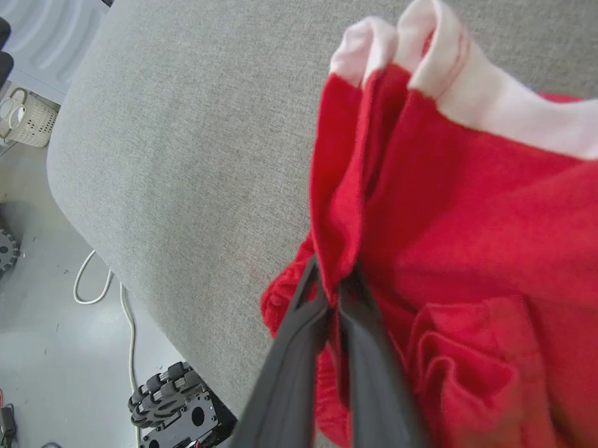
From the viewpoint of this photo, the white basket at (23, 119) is 1.528 metres away.
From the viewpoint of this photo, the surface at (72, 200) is 0.345 metres away.
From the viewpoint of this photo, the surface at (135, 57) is 0.291 metres away.
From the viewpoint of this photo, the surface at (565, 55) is 0.100 metres away.
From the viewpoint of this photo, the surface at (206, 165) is 0.204 metres away.
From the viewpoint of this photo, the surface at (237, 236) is 0.182 metres away.
